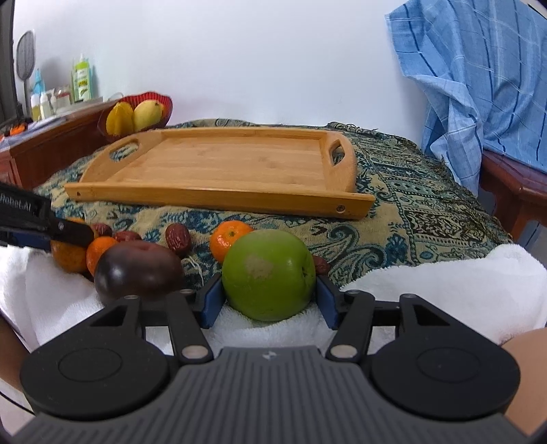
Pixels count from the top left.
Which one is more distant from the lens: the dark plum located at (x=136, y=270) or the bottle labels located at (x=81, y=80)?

Probably the bottle labels.

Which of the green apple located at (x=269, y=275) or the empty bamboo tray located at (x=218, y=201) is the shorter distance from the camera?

Going with the green apple.

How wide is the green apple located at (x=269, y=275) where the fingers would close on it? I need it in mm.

It measures about 50 mm.

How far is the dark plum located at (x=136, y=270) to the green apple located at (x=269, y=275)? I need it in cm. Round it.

Approximately 9 cm.

